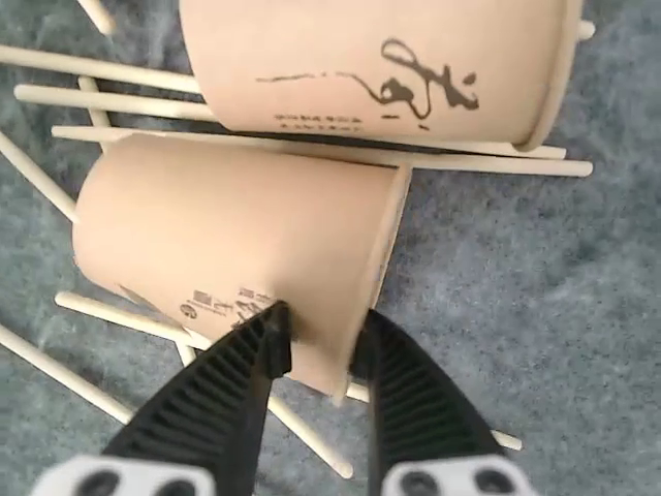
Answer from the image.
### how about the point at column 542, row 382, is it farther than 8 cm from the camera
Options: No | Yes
Yes

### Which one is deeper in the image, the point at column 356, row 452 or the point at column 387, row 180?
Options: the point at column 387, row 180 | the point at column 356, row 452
the point at column 356, row 452

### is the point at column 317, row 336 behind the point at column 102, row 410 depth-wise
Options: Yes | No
No

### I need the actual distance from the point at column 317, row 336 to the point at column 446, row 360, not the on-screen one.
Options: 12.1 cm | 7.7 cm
7.7 cm

